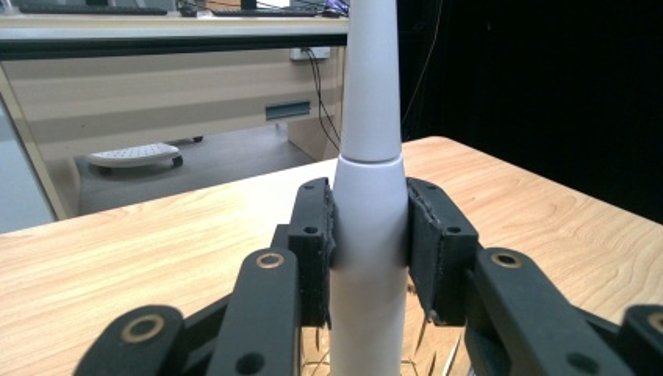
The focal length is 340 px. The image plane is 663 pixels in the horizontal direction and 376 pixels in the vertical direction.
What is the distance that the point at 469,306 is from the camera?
0.075m

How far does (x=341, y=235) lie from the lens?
0.309ft

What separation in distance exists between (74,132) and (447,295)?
4.323 feet

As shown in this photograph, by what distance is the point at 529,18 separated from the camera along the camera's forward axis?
3.566 feet

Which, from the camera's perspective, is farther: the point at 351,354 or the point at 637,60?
the point at 637,60

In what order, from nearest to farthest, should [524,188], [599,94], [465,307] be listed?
[465,307] → [524,188] → [599,94]

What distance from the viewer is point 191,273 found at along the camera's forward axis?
0.289 meters

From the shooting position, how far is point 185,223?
35.1cm

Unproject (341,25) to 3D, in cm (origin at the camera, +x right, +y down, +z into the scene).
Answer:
(3.5, -57.5, 120.0)

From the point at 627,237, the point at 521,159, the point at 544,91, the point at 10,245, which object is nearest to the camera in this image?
the point at 10,245

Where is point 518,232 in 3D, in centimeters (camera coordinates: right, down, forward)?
(19.6, 4.6, 35.5)

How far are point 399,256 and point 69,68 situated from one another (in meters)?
1.253

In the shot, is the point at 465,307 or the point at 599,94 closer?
the point at 465,307

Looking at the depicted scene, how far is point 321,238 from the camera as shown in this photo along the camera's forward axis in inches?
2.97

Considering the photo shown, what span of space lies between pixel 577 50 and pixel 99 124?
149.4cm

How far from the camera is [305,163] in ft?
5.796

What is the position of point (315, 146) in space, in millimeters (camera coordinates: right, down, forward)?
(-90, -222, 1810)

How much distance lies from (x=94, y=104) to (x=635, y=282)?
1319 millimetres

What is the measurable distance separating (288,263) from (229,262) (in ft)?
0.825

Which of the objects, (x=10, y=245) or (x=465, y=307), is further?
(x=10, y=245)

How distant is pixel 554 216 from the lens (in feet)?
1.255

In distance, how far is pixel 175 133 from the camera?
1.238 m

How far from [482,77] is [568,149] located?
0.408 metres
